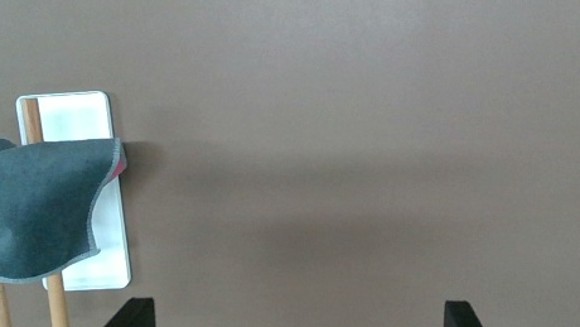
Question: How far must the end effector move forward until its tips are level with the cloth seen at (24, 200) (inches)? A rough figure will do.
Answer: 11

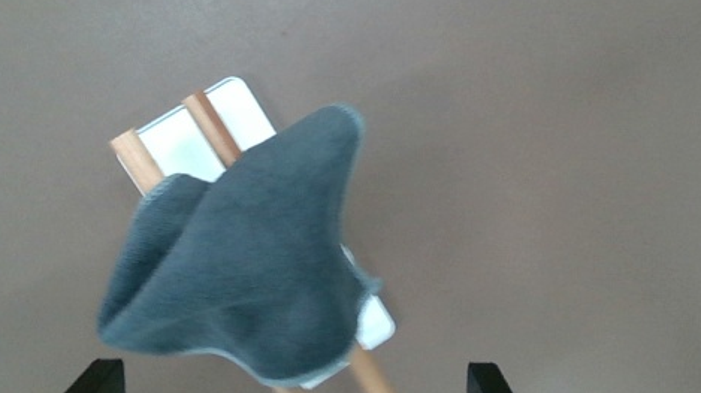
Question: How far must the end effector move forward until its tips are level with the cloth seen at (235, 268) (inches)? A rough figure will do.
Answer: 5

